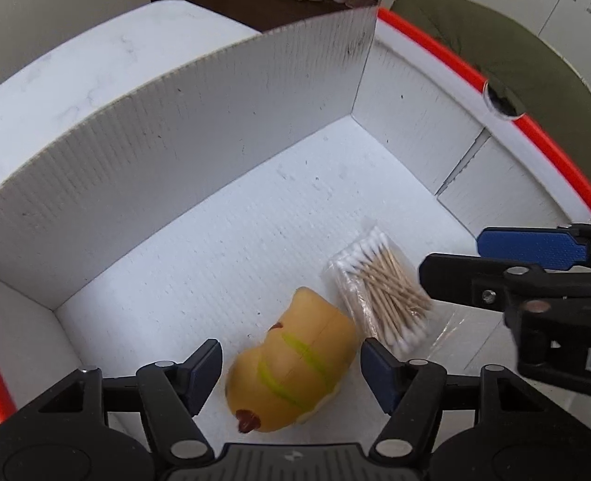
Give the range difference of pixel <176, 113> relative to pixel <201, 376>. Give it in cm. Format: JSON
=> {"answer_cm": 5.1}
does pixel <121, 103> exceed 28 centimeters in distance from the camera
Format: JSON
=> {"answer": false}
Determine whether pixel <330, 169> is positioned at a distance of less than 20 centimeters from the camera. Format: JSON
=> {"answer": false}
What distance is pixel <160, 388> from the camera at? Give it in cm. Format: JSON
=> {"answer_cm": 8.0}
How far is pixel <121, 103> away from pixel <330, 169>? Give it in cm. Format: JSON
=> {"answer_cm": 15.8}
Depth estimate for pixel <64, 406>, please. Give it in cm. Format: JSON
=> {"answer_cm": 6.8}
What's the depth to pixel <456, 172>? Give it in cm. Format: JSON
=> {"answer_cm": 22.3}
Taking depth into account, what's the distance between pixel <160, 388> and pixel <201, 376>? Give it in cm. Format: JSON
=> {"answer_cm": 2.8}
